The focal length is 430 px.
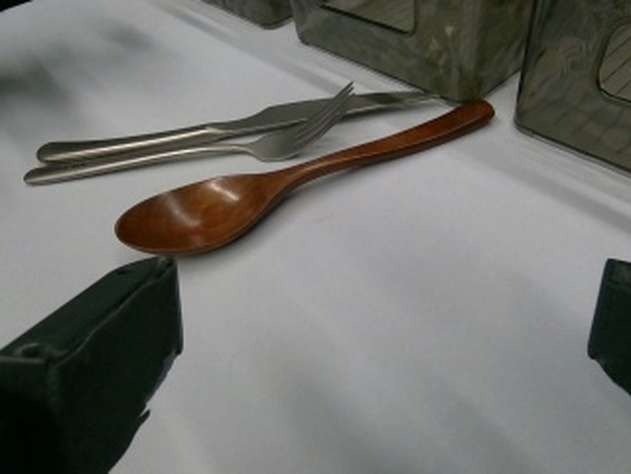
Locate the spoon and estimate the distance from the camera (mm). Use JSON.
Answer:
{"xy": [219, 208], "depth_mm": 190}

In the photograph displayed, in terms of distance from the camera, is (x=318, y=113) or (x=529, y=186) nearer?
(x=529, y=186)

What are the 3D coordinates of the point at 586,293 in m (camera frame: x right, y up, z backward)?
(0.092, -0.019, -0.140)

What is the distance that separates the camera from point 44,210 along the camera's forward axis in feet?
0.761

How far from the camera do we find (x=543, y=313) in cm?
13.9

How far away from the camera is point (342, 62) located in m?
0.273

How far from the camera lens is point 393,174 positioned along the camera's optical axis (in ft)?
0.648

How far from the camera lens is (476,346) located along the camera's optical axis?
0.449 feet

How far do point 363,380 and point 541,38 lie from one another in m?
0.153

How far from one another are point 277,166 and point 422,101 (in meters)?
0.087

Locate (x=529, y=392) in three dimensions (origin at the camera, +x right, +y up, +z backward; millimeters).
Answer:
(64, -46, -124)

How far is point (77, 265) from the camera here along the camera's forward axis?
0.200 metres

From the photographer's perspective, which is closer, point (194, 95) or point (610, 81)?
point (610, 81)

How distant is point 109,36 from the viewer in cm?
37.6

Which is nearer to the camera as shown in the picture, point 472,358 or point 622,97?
point 472,358

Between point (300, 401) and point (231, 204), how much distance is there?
0.091m

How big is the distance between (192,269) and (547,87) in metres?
0.171

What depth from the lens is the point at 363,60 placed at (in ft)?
0.844
